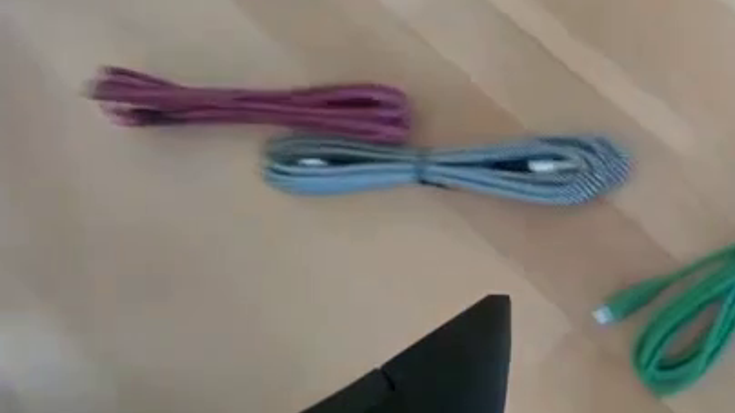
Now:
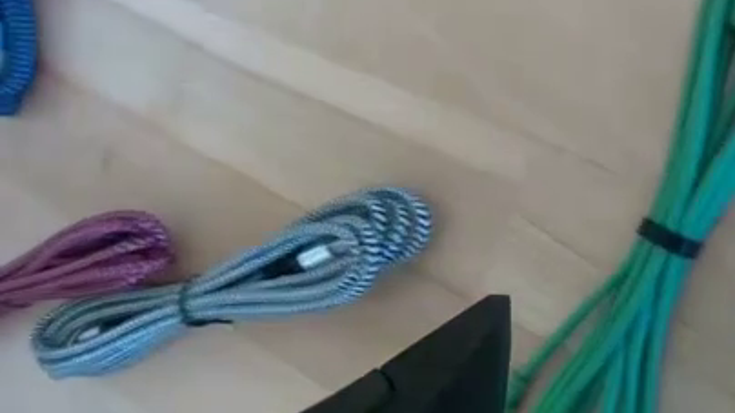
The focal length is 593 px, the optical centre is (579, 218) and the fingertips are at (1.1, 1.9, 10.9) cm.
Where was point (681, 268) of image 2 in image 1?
out of view
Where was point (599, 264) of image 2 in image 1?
[731, 231]
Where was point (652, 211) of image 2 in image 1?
out of view
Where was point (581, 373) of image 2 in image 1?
[707, 292]
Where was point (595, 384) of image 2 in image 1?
[712, 301]
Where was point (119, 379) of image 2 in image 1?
[320, 202]
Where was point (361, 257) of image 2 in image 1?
[587, 178]
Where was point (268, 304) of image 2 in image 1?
[494, 187]
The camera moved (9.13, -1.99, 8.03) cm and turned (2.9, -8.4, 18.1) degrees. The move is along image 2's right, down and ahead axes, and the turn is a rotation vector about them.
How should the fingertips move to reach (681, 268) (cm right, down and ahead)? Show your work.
Same point in image 1: out of view, so can't triangulate
Depth ≈ 13.7 cm
Right of the camera = (x − centre x) × depth ÷ focal length = (681 − 579) × 13.7 ÷ 593 = 2.4 cm
Down from the camera = (y − centre y) × depth ÷ focal length = (268 − 218) × 13.7 ÷ 593 = 1.2 cm
From the fingertips = (right, down, depth) − fingertips = (2.4, 1.2, 13.7) − (1.1, 1.9, 10.9) = (1.3, -0.7, 2.8) cm
Would the fingertips close on that exact spot? no
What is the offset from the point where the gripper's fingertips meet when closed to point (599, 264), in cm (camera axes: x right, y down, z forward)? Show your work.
Same point in image 1: (731, 231)
Lens distortion: small
With the camera's turn undone = (731, 231) rotated by (-2.9, 8.4, -18.1) degrees = (828, 198)
Shift in x = 828 − 599 = 229 px
Pixels from centre = 828 − 579 = 249 px
Depth = (focal length × move right − pixels from centre × move ahead) ÷ shift = (593 × 9.13 − 249 × 8.03) ÷ 229 = (5414.09 − 1999.47) ÷ 229 = 3414.62 ÷ 229 = 14.9 cm
Right of the camera = (x − centre x) × depth ÷ focal length = (599 − 579) × 14.9 ÷ 593 = 0.5 cm
Down from the camera = (y − centre y) × depth ÷ focal length = (264 − 218) × 14.9 ÷ 593 = 1.2 cm
From the fingertips = (right, down, depth) − fingertips = (0.5, 1.2, 14.9) − (1.1, 1.9, 10.9) = (-0.6, -0.7, 4.0) cm
Would the fingertips close on that exact spot? no
